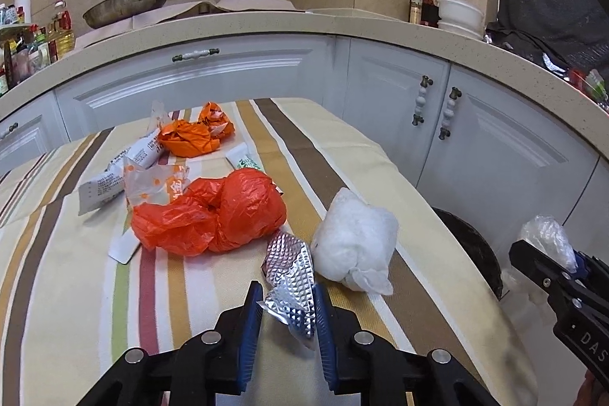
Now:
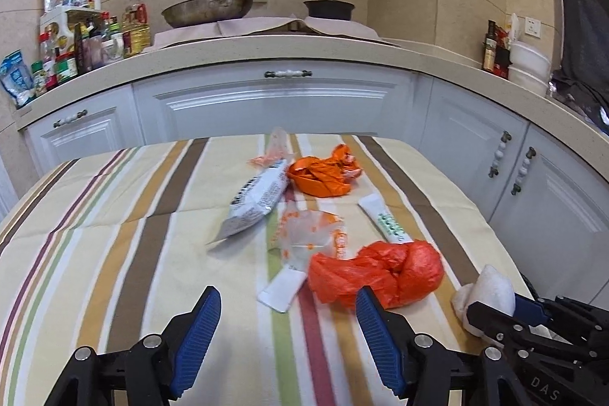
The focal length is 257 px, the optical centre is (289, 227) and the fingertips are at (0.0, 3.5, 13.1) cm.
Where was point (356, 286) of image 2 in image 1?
[157, 225]
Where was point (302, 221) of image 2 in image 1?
[141, 174]
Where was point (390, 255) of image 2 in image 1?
[203, 189]
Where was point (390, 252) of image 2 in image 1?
[203, 186]
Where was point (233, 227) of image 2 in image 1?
[95, 194]
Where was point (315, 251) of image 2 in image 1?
[146, 199]
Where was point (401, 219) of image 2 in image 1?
[270, 164]
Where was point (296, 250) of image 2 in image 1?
[133, 202]
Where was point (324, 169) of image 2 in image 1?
[187, 129]
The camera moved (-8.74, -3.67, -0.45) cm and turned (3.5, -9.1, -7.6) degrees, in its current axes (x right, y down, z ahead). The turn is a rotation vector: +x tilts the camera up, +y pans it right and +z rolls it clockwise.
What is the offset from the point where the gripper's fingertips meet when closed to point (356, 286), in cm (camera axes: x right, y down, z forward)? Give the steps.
Same point in image 1: (157, 225)
Lens distortion: too large to triangulate
Estimated depth ≈ 14.2 cm
Right of the camera ≈ 3.9 cm
Down from the camera ≈ 3.4 cm
From the fingertips = (right, down, depth) - fingertips = (3.9, 3.4, 14.2) - (0.0, 3.5, 13.1) = (3.9, -0.1, 1.1) cm
Between the fingers? maybe
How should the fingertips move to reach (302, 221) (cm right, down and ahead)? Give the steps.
Same point in image 1: (141, 174)
Lens distortion: too large to triangulate
Estimated depth ≈ 18.8 cm
Right of the camera = (x - centre x) · depth / focal length = (302 - 289) · 18.8 / 257 = 1.0 cm
Down from the camera = (y - centre y) · depth / focal length = (221 - 227) · 18.8 / 257 = -0.4 cm
From the fingertips = (right, down, depth) - fingertips = (1.0, -0.4, 18.8) - (0.0, 3.5, 13.1) = (1.0, -3.9, 5.7) cm
Between the fingers? no
